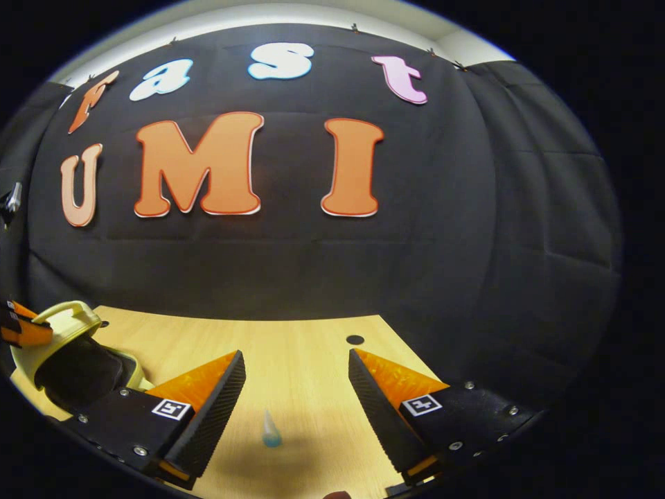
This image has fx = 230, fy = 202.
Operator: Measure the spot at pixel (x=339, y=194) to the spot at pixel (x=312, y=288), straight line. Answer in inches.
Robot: 12.4 in
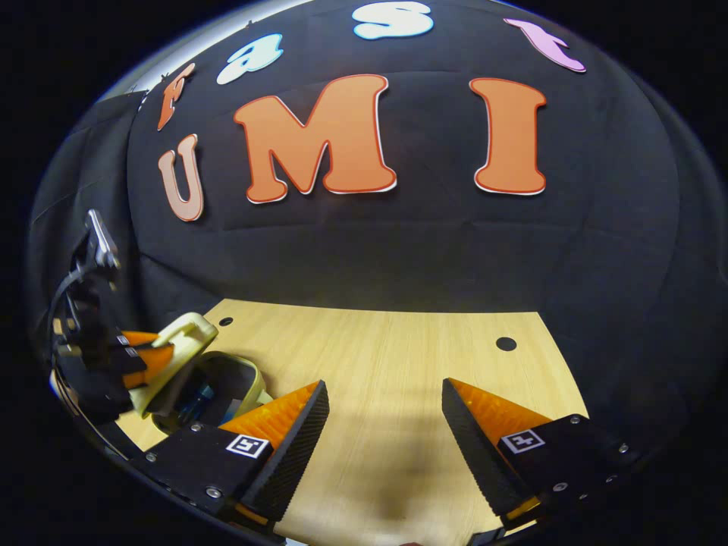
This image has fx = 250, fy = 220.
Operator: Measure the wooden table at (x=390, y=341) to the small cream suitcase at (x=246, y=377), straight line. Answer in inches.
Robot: 13.9 in
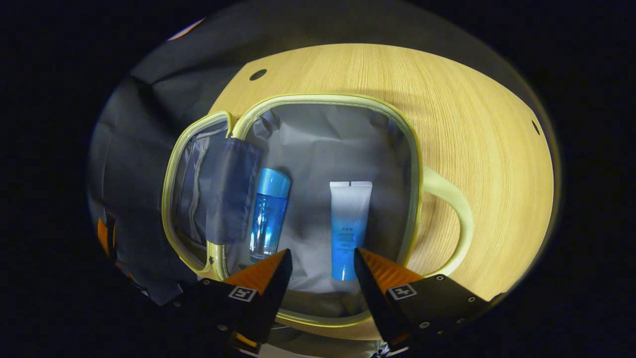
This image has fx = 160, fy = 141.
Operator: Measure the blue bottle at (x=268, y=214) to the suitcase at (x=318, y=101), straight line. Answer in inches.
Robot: 6.6 in
